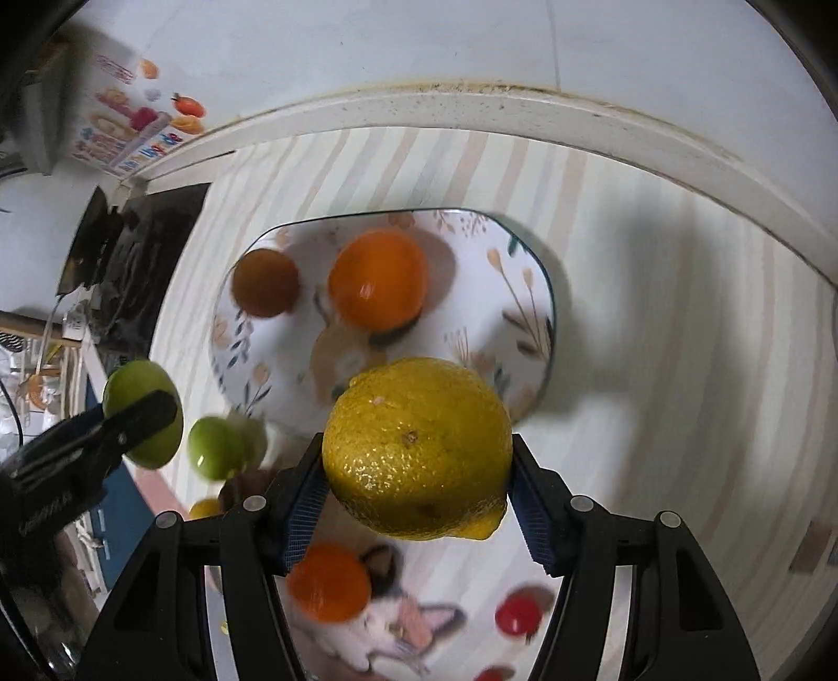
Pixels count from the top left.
### Should the green apple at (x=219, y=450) be moved right or left so that it lands in the horizontal middle of the photo?
right

### which way does the yellow citrus fruit at (x=417, y=438) need to move to get to the patterned plate at (x=283, y=370)? left or right?
left

### Fingers open to 4 cm. Is the yellow citrus fruit at (x=417, y=438) too wide for them?
yes

### Thinking about the yellow citrus fruit at (x=417, y=438), would the green apple need to go farther away from the camera or closer to the camera to end up in the same spot?
closer

### Does the yellow citrus fruit at (x=417, y=438) have to move farther from or closer to the camera to get to the patterned plate at (x=283, y=370)?
farther

